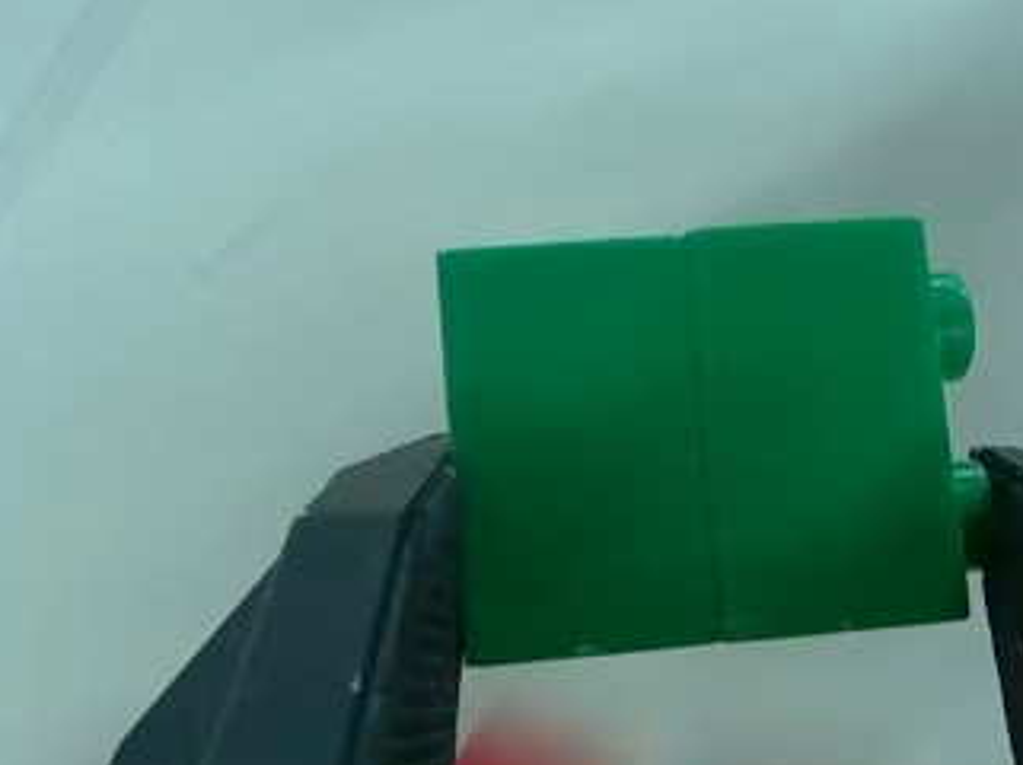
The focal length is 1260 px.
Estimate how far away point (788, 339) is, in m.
0.10
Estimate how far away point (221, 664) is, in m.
0.07
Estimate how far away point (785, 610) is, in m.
0.10
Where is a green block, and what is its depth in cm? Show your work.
Pixel: (565, 339)
Edges: (561, 246), (593, 650)
Span in pixels = sqrt((593 - 561)^2 + (650 - 246)^2) = 405 px
Physical span ≈ 3.1 cm
Depth = focal length * physical span / span in pixels = 1260 * 3.1 / 405 = 9.6 cm
